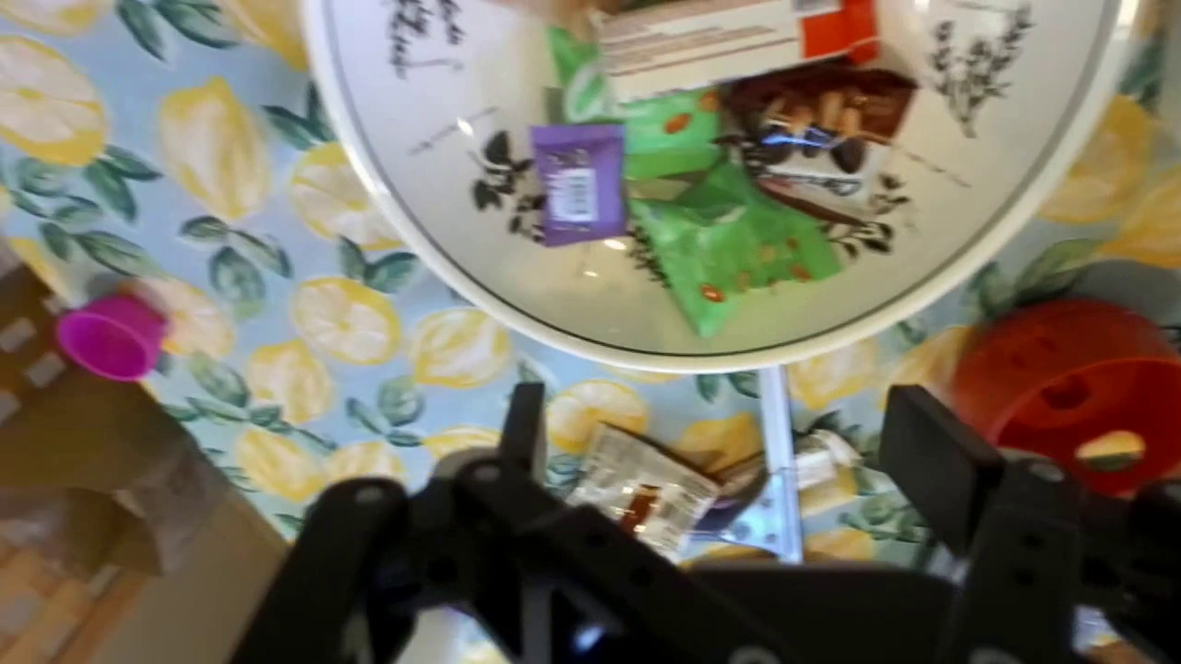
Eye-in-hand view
Should I advise someone starting from the brown packet at (x=817, y=112) to search to the right in the image for the pink cup?
No.
Cutting the photo along a vertical line between the green packet at (x=670, y=123) and the pink cup, which half, right or left, would the pink cup end up in?
Left.
Turn this picture through a half turn: is the brown packet at (x=817, y=112) then on the right or left of it?
Left.
